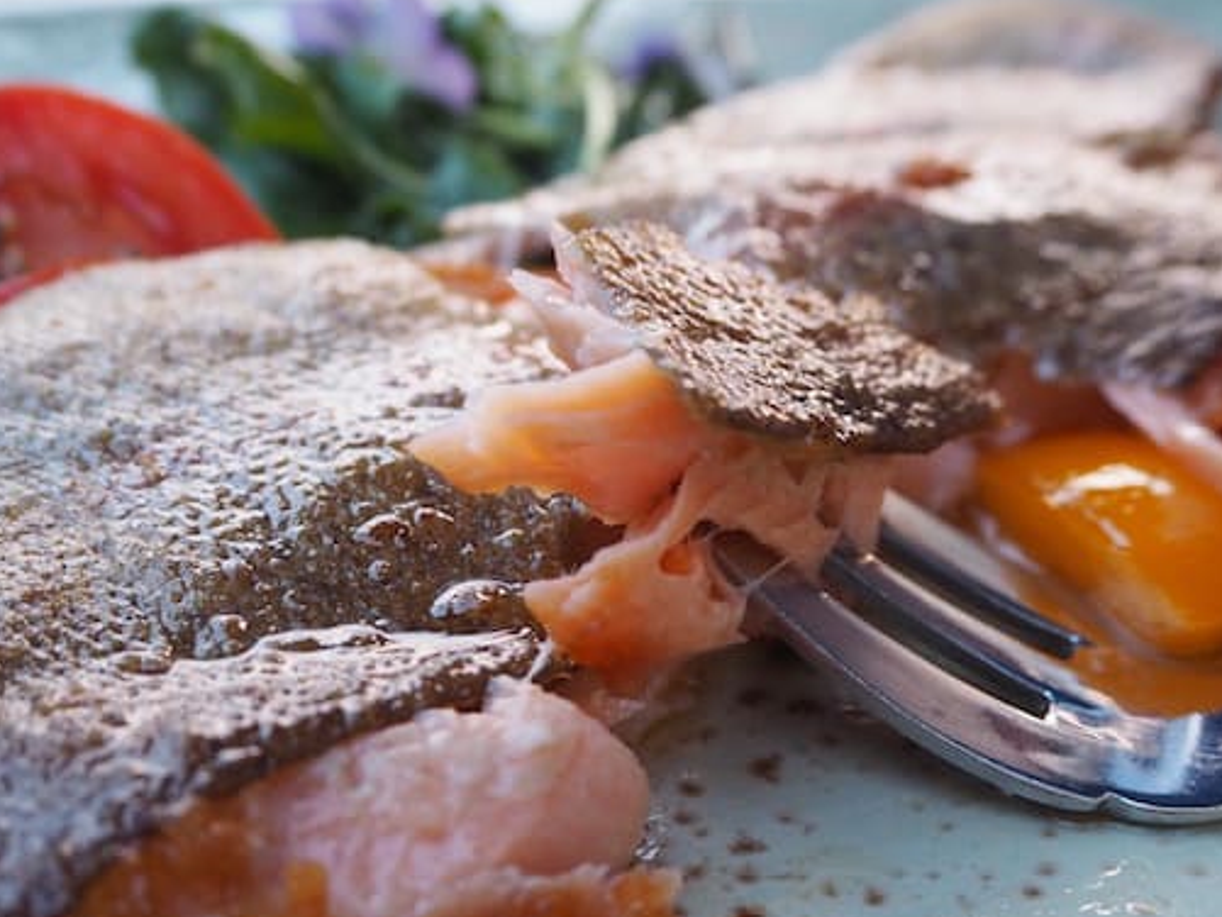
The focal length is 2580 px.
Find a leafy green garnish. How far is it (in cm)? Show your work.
Location: (401, 108)
Edges: (162, 108), (698, 103)
Span in pixels = sqrt((698 - 162)**2 + (108 - 103)**2) = 536 px
True span ~ 8.1 cm
Distance = focal length * true span / span in pixels = 2580 * 8.1 / 536 = 39.0 cm
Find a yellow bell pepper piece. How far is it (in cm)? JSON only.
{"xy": [1147, 540], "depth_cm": 25.9}
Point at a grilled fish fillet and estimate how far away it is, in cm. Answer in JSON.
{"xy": [120, 610], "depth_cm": 21.9}
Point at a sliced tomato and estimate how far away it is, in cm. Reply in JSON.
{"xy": [23, 198], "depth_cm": 31.6}
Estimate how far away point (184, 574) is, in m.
0.22
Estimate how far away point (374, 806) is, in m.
0.21
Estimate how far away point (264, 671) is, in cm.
21.5
